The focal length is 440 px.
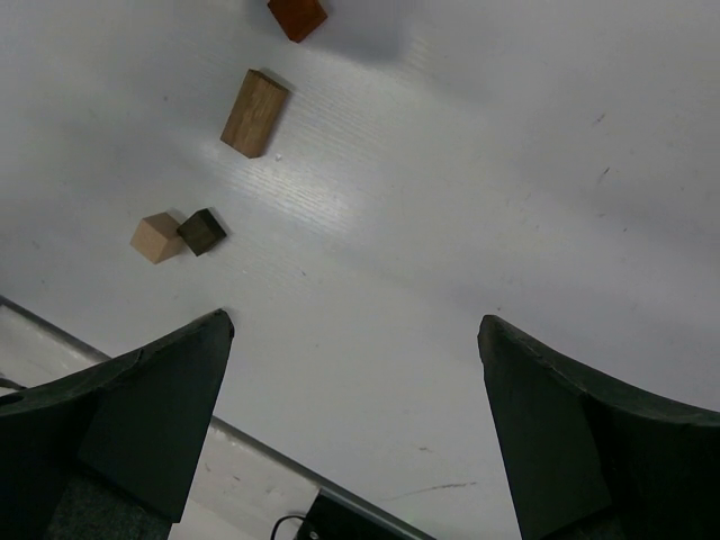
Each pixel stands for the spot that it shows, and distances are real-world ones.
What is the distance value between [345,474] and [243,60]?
1.273 ft

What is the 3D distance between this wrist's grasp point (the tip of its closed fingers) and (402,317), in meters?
0.23

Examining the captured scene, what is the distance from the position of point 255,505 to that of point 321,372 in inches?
7.71

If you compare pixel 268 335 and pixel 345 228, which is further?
pixel 268 335

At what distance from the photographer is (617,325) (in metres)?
0.33

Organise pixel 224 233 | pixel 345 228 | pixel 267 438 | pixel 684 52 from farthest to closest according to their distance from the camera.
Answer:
1. pixel 267 438
2. pixel 224 233
3. pixel 345 228
4. pixel 684 52

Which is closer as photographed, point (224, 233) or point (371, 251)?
point (371, 251)

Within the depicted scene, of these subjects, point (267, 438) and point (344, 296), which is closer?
point (344, 296)

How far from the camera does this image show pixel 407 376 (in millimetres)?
389

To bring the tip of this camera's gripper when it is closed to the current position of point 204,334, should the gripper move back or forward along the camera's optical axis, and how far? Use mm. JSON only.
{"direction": "back", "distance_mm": 24}

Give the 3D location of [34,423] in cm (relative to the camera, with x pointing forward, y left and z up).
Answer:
(6.3, 4.8, -2.3)

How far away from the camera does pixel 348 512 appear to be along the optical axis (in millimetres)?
450

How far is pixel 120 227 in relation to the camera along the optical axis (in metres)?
0.41

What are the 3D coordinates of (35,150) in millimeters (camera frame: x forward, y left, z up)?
(410, 313, 110)

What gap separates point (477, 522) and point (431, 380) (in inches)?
6.25

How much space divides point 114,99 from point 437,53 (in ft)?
0.90

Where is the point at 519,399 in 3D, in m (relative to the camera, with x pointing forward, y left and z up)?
(0.108, -0.037, -0.032)

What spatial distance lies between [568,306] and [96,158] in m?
0.42

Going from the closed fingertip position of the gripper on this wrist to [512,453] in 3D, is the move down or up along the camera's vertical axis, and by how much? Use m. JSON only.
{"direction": "down", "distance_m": 0.030}

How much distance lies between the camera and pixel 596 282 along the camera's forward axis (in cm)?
32.6

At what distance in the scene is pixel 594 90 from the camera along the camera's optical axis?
0.29 metres

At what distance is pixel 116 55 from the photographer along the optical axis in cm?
36.2

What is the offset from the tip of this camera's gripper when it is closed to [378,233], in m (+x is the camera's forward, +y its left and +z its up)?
(0.206, -0.013, 0.046)

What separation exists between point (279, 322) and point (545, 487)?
334mm

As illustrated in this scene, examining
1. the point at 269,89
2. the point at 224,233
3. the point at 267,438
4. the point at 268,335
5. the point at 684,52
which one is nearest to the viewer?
the point at 684,52

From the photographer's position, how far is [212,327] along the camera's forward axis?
13.1cm

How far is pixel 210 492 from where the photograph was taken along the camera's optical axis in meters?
0.49
